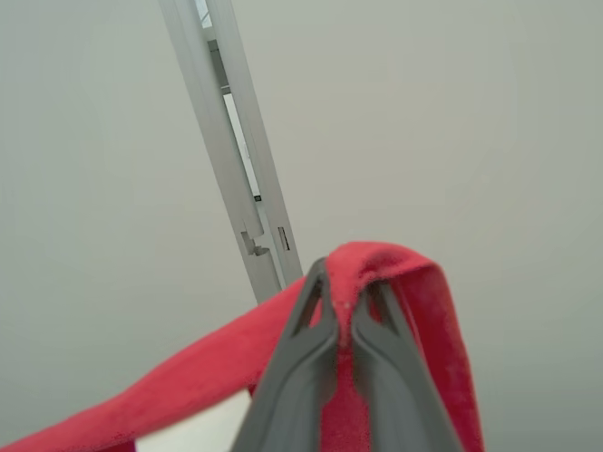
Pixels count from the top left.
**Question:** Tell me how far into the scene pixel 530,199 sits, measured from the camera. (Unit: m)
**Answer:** 0.511 m

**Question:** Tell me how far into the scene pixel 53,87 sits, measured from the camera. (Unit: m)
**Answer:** 0.619 m

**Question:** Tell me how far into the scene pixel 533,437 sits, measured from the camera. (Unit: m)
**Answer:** 0.614 m

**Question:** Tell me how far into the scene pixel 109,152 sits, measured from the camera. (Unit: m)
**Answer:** 0.633 m

